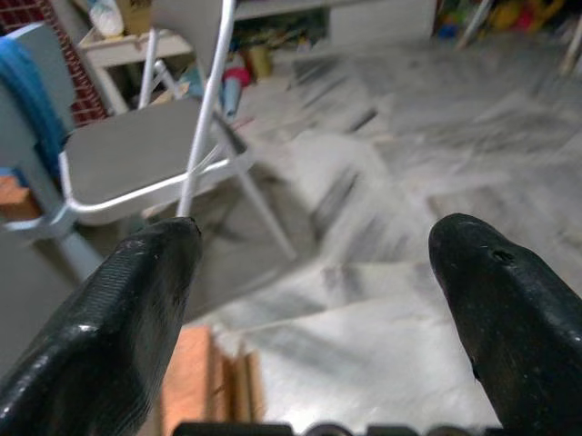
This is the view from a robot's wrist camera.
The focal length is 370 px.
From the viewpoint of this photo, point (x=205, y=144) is 26.9 in away.
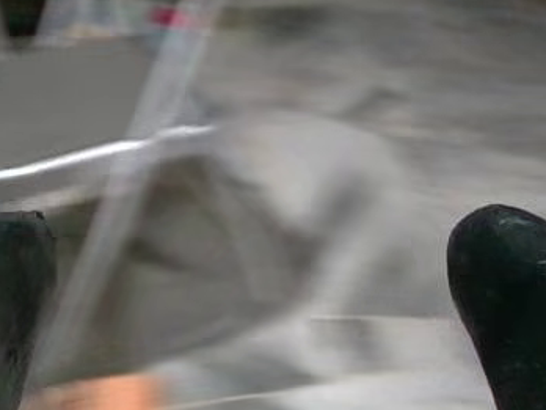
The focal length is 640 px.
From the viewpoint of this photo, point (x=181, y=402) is 37.7 in away.
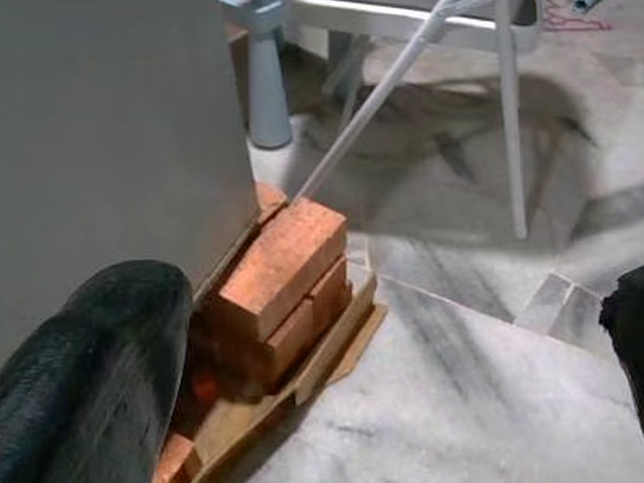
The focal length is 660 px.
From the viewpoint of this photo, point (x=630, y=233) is 44.5 in away.
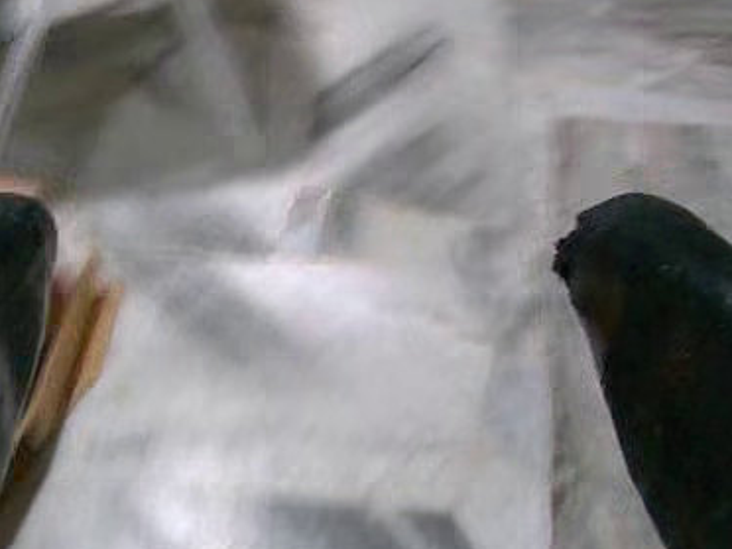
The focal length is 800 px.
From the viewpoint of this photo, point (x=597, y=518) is 34.5 in away.
